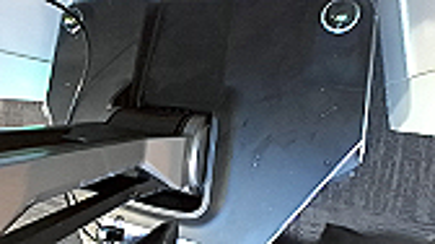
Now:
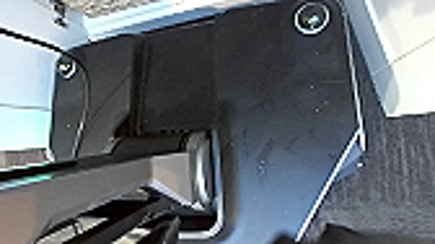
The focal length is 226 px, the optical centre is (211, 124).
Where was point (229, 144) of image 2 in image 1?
[227, 133]
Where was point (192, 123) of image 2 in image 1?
[194, 104]
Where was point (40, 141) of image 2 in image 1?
[37, 94]
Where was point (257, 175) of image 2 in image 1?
[250, 168]
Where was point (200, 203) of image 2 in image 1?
[188, 187]
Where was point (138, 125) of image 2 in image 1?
[139, 96]
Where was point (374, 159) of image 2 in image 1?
[367, 168]
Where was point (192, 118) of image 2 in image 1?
[195, 98]
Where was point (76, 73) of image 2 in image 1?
[81, 30]
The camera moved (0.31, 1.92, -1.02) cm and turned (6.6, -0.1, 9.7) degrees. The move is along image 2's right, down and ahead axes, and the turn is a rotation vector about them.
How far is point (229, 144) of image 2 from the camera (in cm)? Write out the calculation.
Match in image 1: (227, 133)
Lens distortion: small
With the camera's turn undone = (227, 133) rotated by (-6.6, 0.1, -9.7) degrees = (231, 156)
Shift in y = 156 - 144 = 12 px
Pixels from centre = 156 - 124 = 32 px
Depth = (focal length × move down - pixels from centre × move ahead) / shift = (226 × 1.92 - 32 × (-1.02)) / 12 = (433.92 - (-32.64)) / 12 = 466.56 / 12 = 38.9 cm
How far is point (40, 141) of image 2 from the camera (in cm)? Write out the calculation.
Match in image 1: (37, 94)
Lens distortion: small
With the camera's turn undone = (37, 94) rotated by (-6.6, 0.1, -9.7) degrees = (37, 150)
Shift in y = 150 - 141 = 9 px, too small to triangulate
Estimated depth ≈ 58.5 cm
